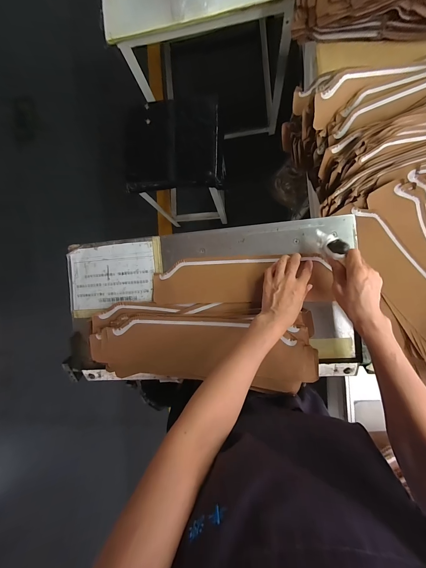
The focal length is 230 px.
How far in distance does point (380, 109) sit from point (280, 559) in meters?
0.740

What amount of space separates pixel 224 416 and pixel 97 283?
1.303 ft

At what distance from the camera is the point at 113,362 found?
1.680 ft

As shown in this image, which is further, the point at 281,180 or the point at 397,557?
the point at 281,180

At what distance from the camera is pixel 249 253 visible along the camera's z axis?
1.608 feet

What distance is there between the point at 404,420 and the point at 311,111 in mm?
603

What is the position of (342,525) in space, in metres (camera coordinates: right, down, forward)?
(0.110, 0.206, 0.197)

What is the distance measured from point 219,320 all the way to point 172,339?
0.363 ft

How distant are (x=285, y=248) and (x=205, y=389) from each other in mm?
316

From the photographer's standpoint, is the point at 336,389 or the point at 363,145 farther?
the point at 336,389

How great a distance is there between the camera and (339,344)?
0.469 meters

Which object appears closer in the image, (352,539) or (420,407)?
(352,539)

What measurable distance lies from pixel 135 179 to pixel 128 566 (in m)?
0.954

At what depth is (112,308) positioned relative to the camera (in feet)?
1.655

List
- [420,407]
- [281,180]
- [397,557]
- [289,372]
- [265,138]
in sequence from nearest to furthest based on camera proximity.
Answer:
[397,557] < [420,407] < [289,372] < [281,180] < [265,138]

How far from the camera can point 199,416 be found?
302 mm

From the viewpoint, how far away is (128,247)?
0.524 meters

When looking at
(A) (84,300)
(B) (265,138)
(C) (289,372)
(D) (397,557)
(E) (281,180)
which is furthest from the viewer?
(B) (265,138)

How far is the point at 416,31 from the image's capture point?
1.839 feet

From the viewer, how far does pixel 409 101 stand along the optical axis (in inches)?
19.48

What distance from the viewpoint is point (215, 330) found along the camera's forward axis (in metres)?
0.478

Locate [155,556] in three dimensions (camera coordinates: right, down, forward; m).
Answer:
(-0.047, 0.224, 0.190)

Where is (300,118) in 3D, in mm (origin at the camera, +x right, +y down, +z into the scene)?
(205, -386, 538)
